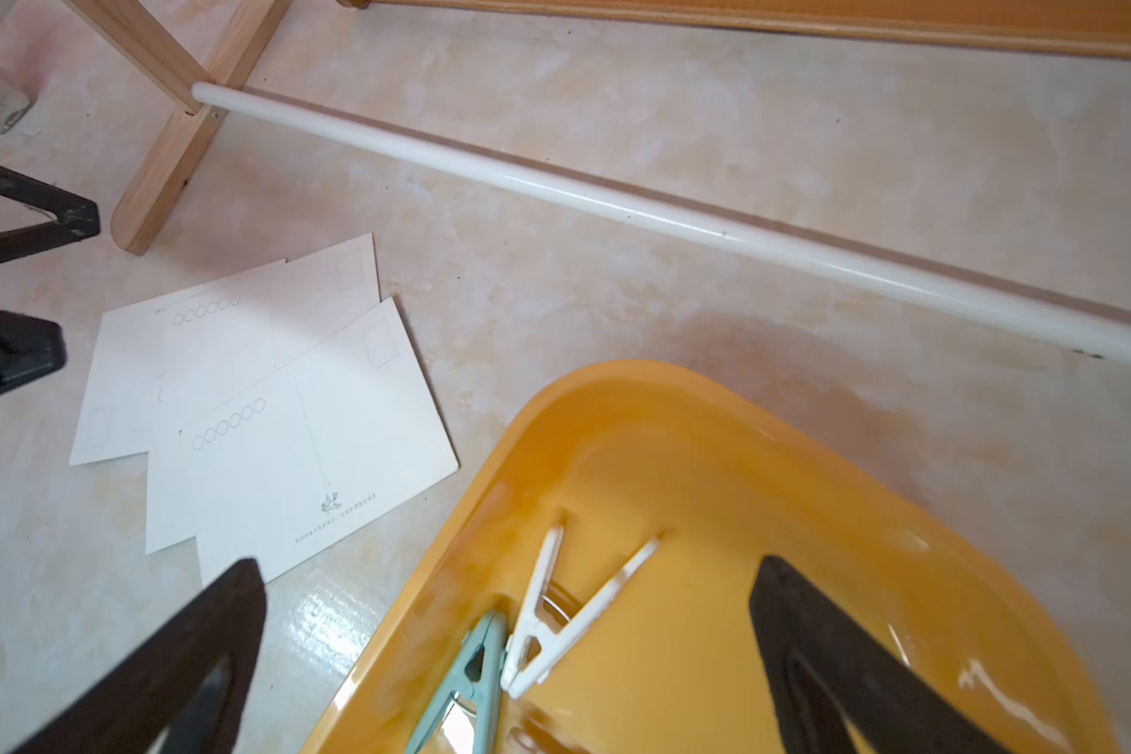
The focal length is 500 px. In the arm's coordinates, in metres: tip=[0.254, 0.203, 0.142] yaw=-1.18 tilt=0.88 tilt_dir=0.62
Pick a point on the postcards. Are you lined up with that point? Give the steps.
Postcards: pixel (279, 397)
Spot straight below the gripper: (585, 552)
Offset right in the image ≈ -0.165 m
Offset up in the image ≈ 0.068 m
Image right, in the arm's axes = (cos(yaw), sin(yaw)) = (cos(-1.18), sin(-1.18)) = (0.381, -0.925)
Image up, in the arm's axes = (-sin(yaw), cos(yaw)) = (0.925, 0.381)
Move = offset right · image right + offset up · image up = -0.165 · (0.381, -0.925) + 0.068 · (0.925, 0.381) = (0.000, 0.179) m
Target = tip + move = (0.254, 0.203) + (0.000, 0.179) = (0.254, 0.382) m
Length of the move = √(0.000² + 0.179²) = 0.179 m
Lined up (within 0.02 m)? 0.179 ≥ 0.02, so no
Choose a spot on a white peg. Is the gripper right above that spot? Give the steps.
White peg: pixel (531, 607)
Spot straight below the gripper: (585, 552)
Offset right in the image ≈ -0.021 m
Offset up in the image ≈ -0.019 m
Image right, in the arm's axes = (cos(yaw), sin(yaw)) = (cos(-1.18), sin(-1.18)) = (0.381, -0.925)
Image up, in the arm's axes = (-sin(yaw), cos(yaw)) = (0.925, 0.381)
Move = offset right · image right + offset up · image up = -0.021 · (0.381, -0.925) + (-0.019) · (0.925, 0.381) = (-0.026, 0.012) m
Target = tip + move = (0.254, 0.203) + (-0.026, 0.012) = (0.228, 0.215) m
Length of the move = √((-0.026)² + 0.012²) = 0.029 m
Lined up (within 0.02 m)? 0.029 ≥ 0.02, so no
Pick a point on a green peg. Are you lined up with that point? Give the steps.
Green peg: pixel (473, 678)
Spot straight below the gripper: (585, 552)
Offset right in the image ≈ -0.045 m
Offset up in the image ≈ -0.043 m
Image right, in the arm's axes = (cos(yaw), sin(yaw)) = (cos(-1.18), sin(-1.18)) = (0.381, -0.925)
Image up, in the arm's axes = (-sin(yaw), cos(yaw)) = (0.925, 0.381)
Move = offset right · image right + offset up · image up = -0.045 · (0.381, -0.925) + (-0.043) · (0.925, 0.381) = (-0.057, 0.025) m
Target = tip + move = (0.254, 0.203) + (-0.057, 0.025) = (0.197, 0.228) m
Length of the move = √((-0.057)² + 0.025²) = 0.062 m
Lined up (within 0.02 m)? 0.062 ≥ 0.02, so no
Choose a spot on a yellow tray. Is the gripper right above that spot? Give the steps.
Yellow tray: pixel (791, 461)
Spot straight below the gripper: (585, 552)
Offset right in the image ≈ 0.071 m
Offset up in the image ≈ 0.027 m
Image right, in the arm's axes = (cos(yaw), sin(yaw)) = (cos(-1.18), sin(-1.18)) = (0.381, -0.925)
Image up, in the arm's axes = (-sin(yaw), cos(yaw)) = (0.925, 0.381)
Move = offset right · image right + offset up · image up = 0.071 · (0.381, -0.925) + 0.027 · (0.925, 0.381) = (0.052, -0.055) m
Target = tip + move = (0.254, 0.203) + (0.052, -0.055) = (0.306, 0.148) m
Length of the move = √(0.052² + (-0.055)²) = 0.076 m
Lined up (within 0.02 m)? 0.076 ≥ 0.02, so no
